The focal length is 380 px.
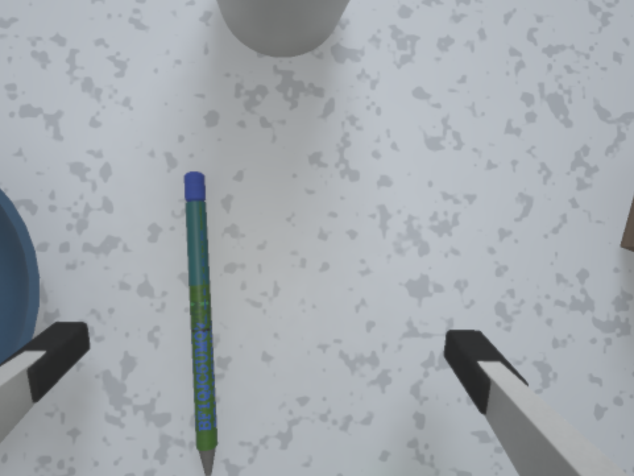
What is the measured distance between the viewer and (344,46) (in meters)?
0.141

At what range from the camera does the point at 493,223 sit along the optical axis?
14.6 centimetres

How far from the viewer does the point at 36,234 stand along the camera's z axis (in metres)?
0.122

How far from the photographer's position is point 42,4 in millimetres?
126

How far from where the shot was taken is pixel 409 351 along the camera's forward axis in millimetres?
138

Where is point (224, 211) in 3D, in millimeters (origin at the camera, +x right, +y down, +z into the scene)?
(-33, -9, 132)

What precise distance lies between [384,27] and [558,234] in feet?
0.333

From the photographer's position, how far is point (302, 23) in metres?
0.114

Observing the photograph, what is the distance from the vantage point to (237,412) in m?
0.129

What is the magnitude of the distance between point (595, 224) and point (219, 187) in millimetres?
141

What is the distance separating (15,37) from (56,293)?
0.091 meters

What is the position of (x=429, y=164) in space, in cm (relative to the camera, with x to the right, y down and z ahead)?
(4.1, -2.8, 14.3)

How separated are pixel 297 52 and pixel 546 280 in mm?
124

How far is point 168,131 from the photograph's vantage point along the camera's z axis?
13.0cm
